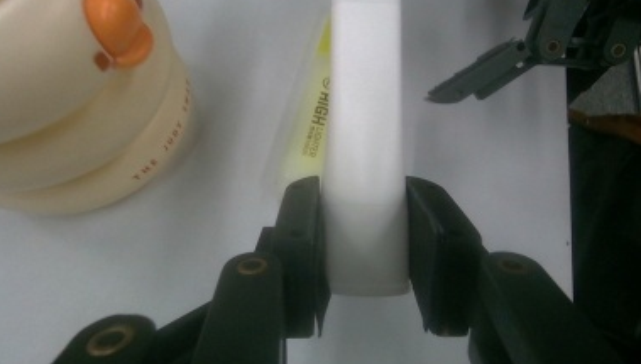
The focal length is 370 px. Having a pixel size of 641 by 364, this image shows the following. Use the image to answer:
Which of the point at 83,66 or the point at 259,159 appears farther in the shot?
the point at 259,159

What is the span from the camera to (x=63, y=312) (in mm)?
154

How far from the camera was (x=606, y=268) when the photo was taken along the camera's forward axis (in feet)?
0.84

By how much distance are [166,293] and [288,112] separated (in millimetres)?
106

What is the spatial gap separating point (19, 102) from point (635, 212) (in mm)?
344

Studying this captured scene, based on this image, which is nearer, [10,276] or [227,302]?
[227,302]

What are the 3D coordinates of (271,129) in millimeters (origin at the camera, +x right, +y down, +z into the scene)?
(-25, -27, 192)

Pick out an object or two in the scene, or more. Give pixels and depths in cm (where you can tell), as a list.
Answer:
- bar [366, 134]
- highlighter [306, 124]: 17.8 cm

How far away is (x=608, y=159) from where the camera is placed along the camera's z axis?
0.28m

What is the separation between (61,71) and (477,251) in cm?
10.8

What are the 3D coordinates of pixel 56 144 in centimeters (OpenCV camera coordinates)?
(-8.3, -1.2, 11.6)

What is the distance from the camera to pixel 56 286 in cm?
15.6

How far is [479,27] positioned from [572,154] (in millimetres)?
147

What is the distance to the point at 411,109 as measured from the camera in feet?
0.67

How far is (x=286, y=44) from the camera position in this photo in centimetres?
21.0

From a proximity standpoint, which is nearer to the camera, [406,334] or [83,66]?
[83,66]

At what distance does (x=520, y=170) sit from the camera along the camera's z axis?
20.2cm

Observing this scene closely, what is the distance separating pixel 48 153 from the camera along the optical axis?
0.381 ft
